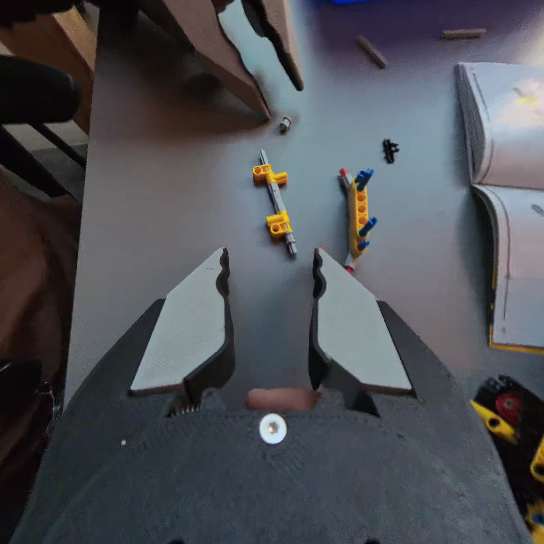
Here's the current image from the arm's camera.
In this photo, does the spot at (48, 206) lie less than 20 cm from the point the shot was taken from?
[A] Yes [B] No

B

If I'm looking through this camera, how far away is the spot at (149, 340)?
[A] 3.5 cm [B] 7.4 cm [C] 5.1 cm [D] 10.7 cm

B

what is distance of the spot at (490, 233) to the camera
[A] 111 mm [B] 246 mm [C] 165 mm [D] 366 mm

C

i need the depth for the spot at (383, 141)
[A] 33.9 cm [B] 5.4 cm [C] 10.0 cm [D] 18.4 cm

D

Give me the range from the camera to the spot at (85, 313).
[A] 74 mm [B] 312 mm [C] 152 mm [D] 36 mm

C

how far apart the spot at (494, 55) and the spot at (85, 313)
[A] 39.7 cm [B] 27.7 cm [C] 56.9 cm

A

